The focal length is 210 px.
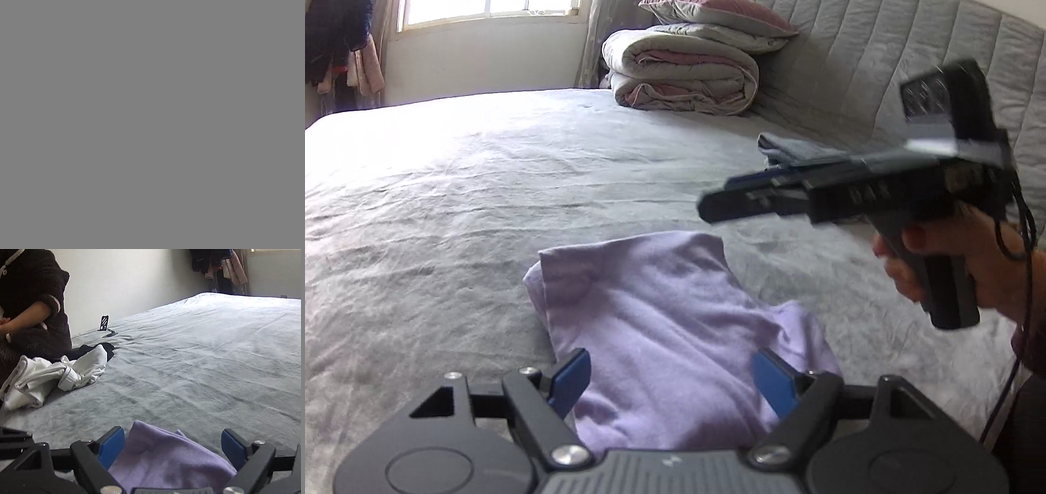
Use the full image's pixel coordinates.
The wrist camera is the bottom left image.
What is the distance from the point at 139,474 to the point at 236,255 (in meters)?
2.683

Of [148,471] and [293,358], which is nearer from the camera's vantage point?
[148,471]

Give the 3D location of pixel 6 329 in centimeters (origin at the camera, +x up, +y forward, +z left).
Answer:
(14.3, 57.3, 48.5)

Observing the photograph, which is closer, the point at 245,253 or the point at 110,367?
the point at 110,367

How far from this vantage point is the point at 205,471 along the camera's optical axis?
0.565 feet

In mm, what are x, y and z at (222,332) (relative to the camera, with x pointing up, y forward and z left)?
(138, 692, -248)

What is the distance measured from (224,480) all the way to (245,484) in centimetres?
12.5

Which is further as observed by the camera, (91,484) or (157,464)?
(157,464)

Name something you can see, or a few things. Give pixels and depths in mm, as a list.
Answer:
- seated person [11,305]: 622 mm
- crumpled white shirt [53,373]: 486 mm

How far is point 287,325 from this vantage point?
2.090 feet

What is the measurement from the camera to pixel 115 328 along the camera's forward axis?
3.838 ft

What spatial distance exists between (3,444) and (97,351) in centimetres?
40.6

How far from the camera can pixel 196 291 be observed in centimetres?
258.1

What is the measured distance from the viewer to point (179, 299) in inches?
96.80

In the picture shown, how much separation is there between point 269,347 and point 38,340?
72.8 centimetres

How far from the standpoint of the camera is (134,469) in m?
0.217

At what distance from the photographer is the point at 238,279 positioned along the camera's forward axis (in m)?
2.252

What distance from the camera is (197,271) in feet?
7.923
